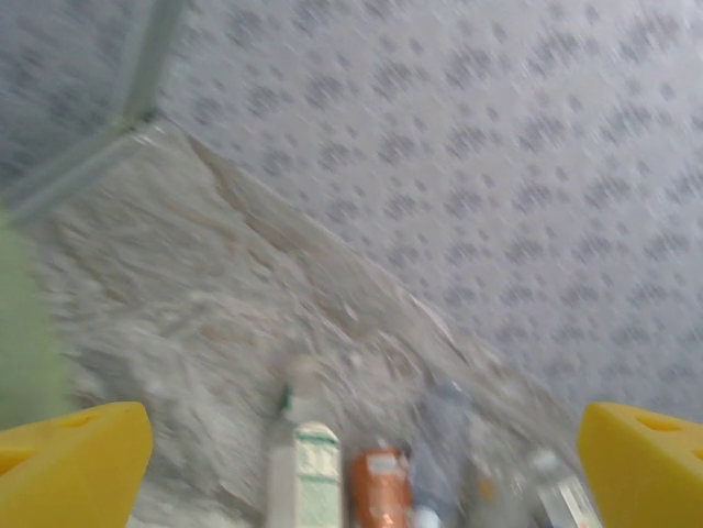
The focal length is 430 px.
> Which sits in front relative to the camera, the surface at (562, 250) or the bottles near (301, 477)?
The bottles near (301, 477).
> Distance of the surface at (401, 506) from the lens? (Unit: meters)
Approx. 0.397 m.
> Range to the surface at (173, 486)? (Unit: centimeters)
Approx. 35.4 cm.
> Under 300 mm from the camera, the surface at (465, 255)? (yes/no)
No.
